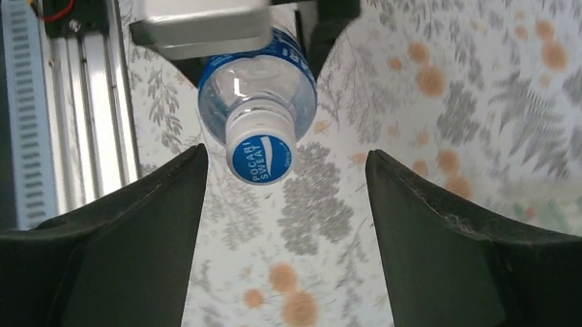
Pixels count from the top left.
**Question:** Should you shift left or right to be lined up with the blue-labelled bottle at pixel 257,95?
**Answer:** left

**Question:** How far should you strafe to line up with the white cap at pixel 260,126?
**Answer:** 1 centimetre left

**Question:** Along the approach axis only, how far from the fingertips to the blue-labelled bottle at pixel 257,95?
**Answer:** approximately 4 centimetres

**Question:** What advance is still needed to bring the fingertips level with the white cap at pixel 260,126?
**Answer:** approximately 1 centimetre

